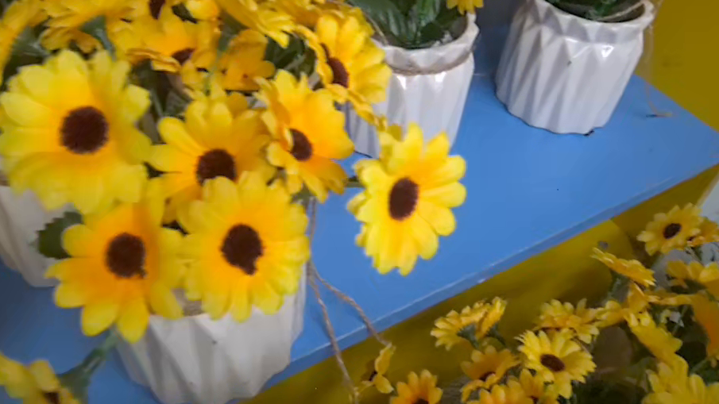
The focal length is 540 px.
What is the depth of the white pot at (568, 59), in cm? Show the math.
Actual size ≈ 8.7 cm
Edges: (508, 37), (632, 75)
Apparent size = √((632 − 508)² + (75 − 37)²) = 130 px
Distance from the camera = focal length × actual size ÷ apparent size = 540 × 8.7 ÷ 130 = 36.1 cm
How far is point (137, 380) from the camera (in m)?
0.239
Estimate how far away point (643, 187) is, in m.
0.357
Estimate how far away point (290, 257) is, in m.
0.153
